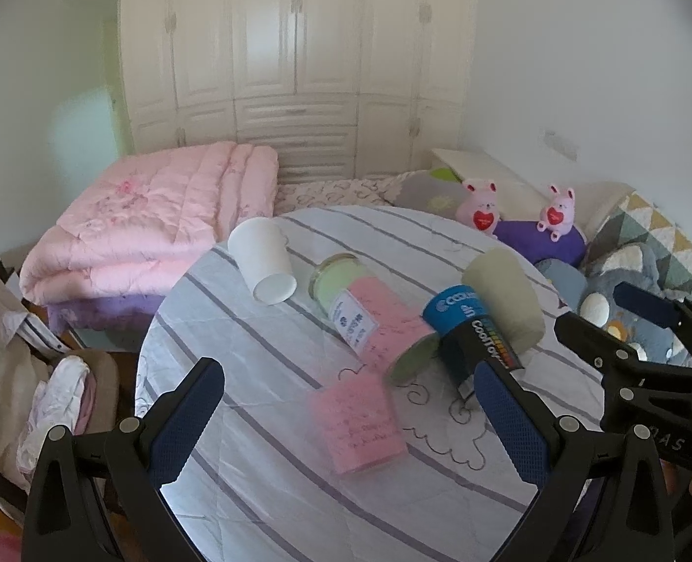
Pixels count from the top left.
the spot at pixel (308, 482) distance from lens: 19.6 centimeters
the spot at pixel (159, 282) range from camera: 75.1 centimeters
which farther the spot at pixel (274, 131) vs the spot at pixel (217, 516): the spot at pixel (274, 131)
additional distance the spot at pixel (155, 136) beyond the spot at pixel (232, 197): 57.4 centimeters
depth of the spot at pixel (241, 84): 148.7 centimeters
